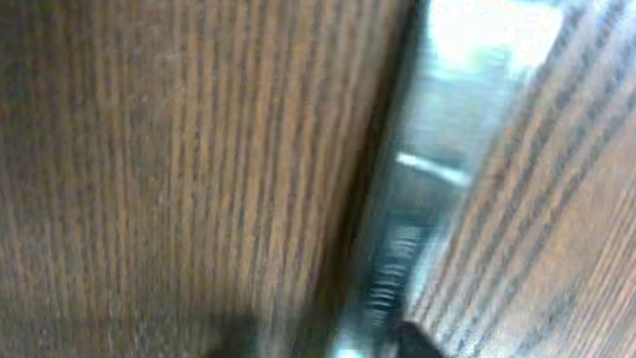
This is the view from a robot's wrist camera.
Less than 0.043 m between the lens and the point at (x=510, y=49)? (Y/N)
N.

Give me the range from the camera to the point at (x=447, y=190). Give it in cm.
8.3

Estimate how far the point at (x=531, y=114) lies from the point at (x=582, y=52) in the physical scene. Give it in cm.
1.3

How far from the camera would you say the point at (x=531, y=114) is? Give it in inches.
3.1

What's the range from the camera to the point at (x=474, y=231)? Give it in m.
0.089

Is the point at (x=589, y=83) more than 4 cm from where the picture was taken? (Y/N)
Y.

